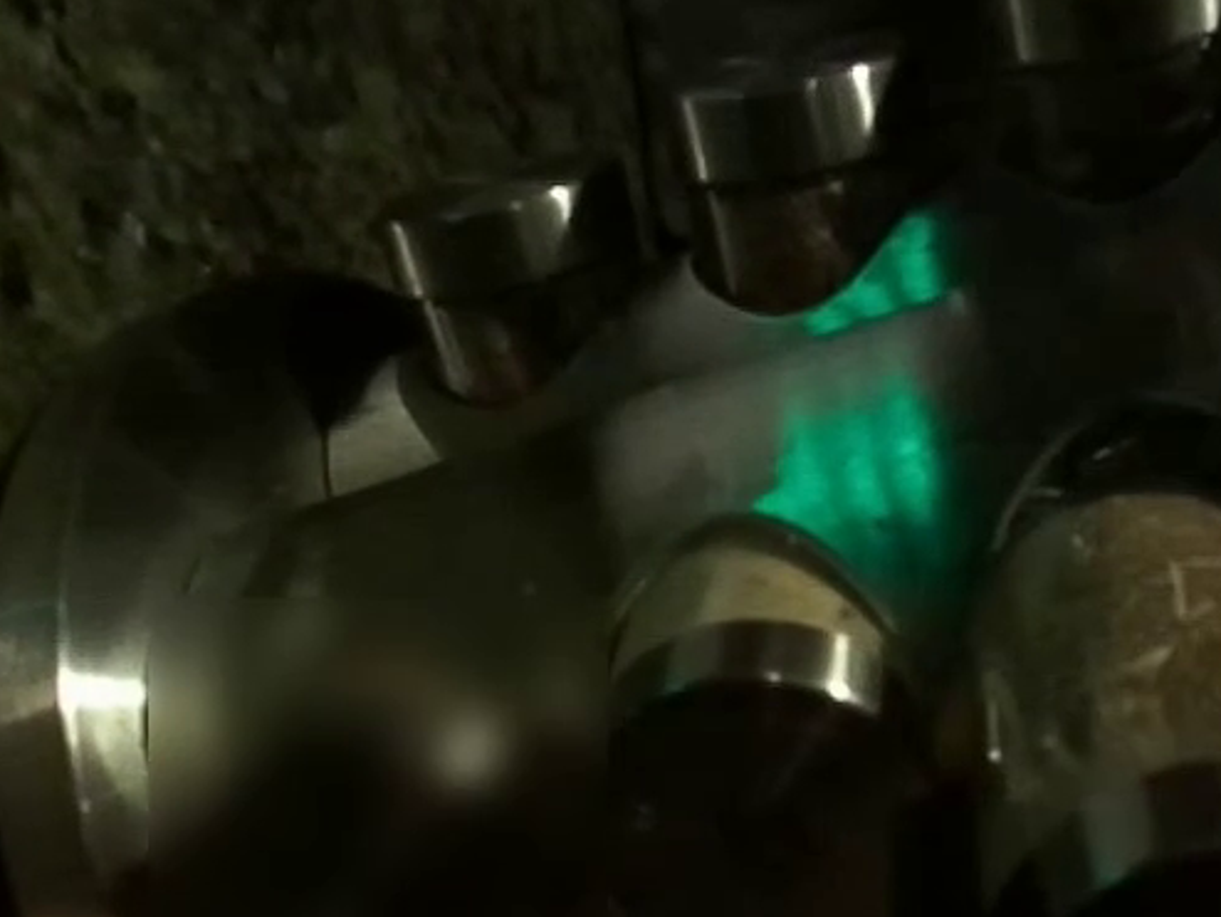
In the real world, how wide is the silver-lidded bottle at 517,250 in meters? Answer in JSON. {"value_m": 0.039}
